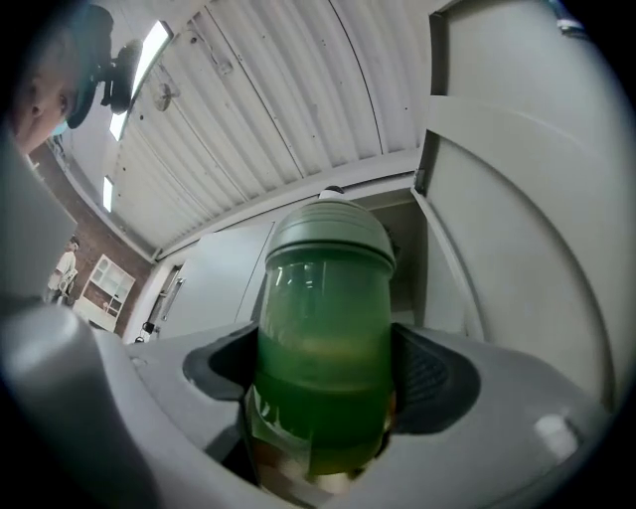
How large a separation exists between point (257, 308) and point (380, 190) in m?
0.28

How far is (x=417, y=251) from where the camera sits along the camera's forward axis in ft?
1.04

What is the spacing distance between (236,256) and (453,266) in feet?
1.13

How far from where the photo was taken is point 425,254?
26.7 centimetres

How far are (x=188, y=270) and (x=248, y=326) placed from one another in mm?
356

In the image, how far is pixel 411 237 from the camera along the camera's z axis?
0.31 metres

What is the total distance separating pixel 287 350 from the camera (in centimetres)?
6.2

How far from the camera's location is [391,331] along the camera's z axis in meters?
0.08

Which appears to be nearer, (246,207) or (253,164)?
(253,164)

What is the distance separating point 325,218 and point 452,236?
0.17 m

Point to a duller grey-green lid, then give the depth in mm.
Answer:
[328, 231], 73 mm

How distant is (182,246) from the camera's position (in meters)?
2.27

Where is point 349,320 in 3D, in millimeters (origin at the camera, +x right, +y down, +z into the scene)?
(14, 32, 65)

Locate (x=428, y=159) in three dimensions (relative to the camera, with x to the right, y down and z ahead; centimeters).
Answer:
(15.5, -13.0, 16.7)

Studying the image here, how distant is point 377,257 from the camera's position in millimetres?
76

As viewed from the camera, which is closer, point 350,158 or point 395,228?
point 395,228

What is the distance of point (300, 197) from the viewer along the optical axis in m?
1.32
